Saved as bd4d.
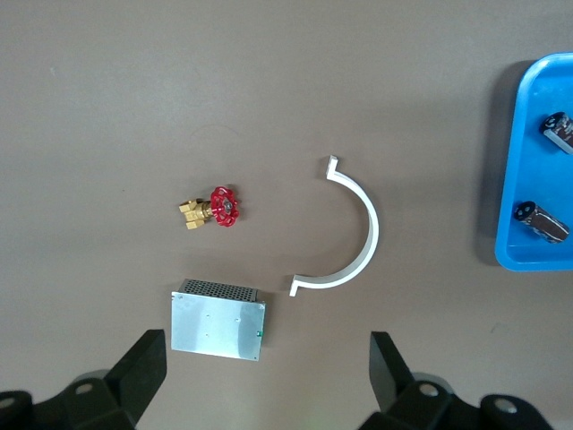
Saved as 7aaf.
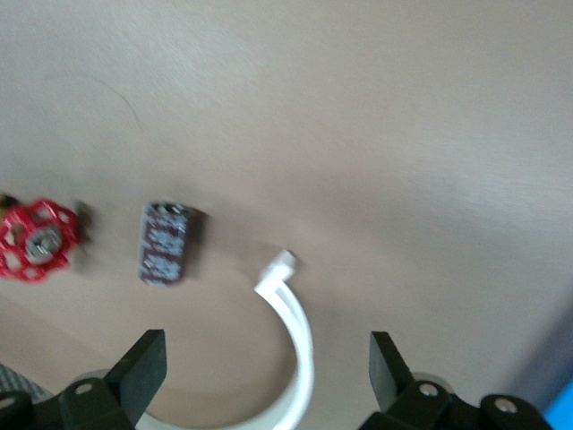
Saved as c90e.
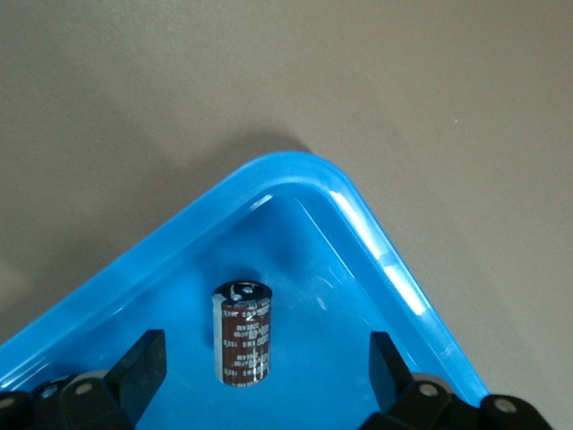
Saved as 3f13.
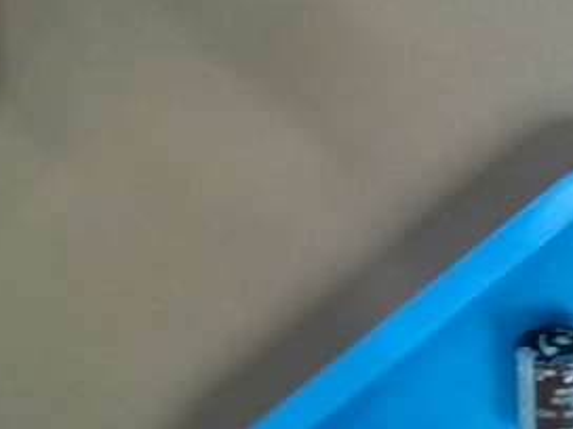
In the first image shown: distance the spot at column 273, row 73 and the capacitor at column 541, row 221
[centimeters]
38.2
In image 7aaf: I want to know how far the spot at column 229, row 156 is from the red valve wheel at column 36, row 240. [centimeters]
12.1
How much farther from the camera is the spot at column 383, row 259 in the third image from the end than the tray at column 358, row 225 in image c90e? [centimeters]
7.1
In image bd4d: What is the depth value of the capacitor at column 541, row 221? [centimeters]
43.4
